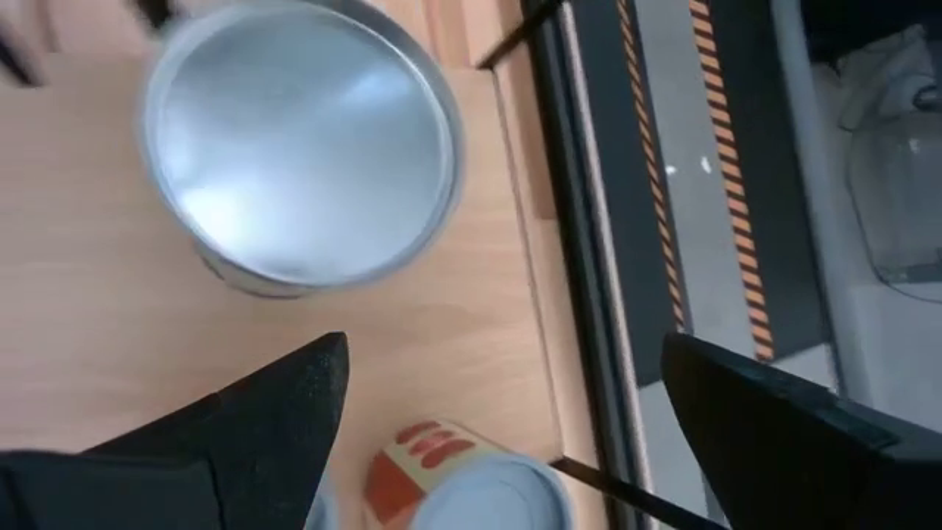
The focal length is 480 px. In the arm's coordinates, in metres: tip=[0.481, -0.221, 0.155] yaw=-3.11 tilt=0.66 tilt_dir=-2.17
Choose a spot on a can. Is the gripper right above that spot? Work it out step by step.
Can: at (449, 483)
Going straight down, the gripper lands at: (384, 346)
Error right in the picture: about 0.010 m
Error up in the picture: about -0.045 m
Picture right, in the arm's axes = (cos(yaw), sin(yaw)) = (cos(-3.11), sin(-3.11)) = (-1.000, -0.032)
Picture up, in the arm's axes = (-sin(yaw), cos(yaw)) = (0.032, -1.000)
Move = error right * picture right + error up * picture up = 0.010 * (-1.000, -0.032) + (-0.045) * (0.032, -1.000) = (-0.011, 0.045) m
Goal = tip + move = (0.481, -0.221) + (-0.011, 0.045) = (0.470, -0.176) m
Distance to move = sqrt((-0.011)^2 + 0.045^2) = 0.046 m
Lined up (within 0.02 m)? 0.046 >= 0.02, so no
